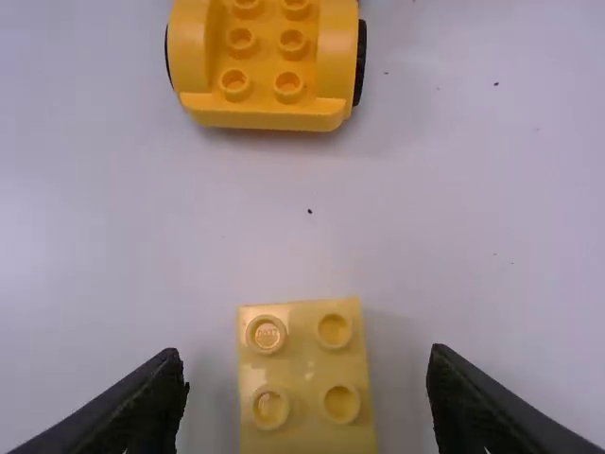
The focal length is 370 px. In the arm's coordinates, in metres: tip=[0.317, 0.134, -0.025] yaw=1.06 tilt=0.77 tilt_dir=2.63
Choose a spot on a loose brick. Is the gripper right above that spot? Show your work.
Loose brick: at (303, 373)
Going straight down, the gripper lands at: (306, 367)
Offset right in the picture ≈ 0.000 m
Offset up in the picture ≈ -0.001 m
Picture right, in the arm's axes = (cos(yaw), sin(yaw)) = (cos(1.06), sin(1.06)) = (0.489, 0.872)
Picture up, in the arm's axes = (-sin(yaw), cos(yaw)) = (-0.872, 0.489)
Move = offset right × picture right + offset up × picture up = 0.000 × (0.489, 0.872) + (-0.001) × (-0.872, 0.489) = (0.001, 0.000) m
Target = tip + move = (0.317, 0.134) + (0.001, 0.000) = (0.318, 0.134) m
Length of the move = √(0.001² + 0.000²) = 0.001 m
Lined up (within 0.02 m)? 0.001 < 0.02, so yes
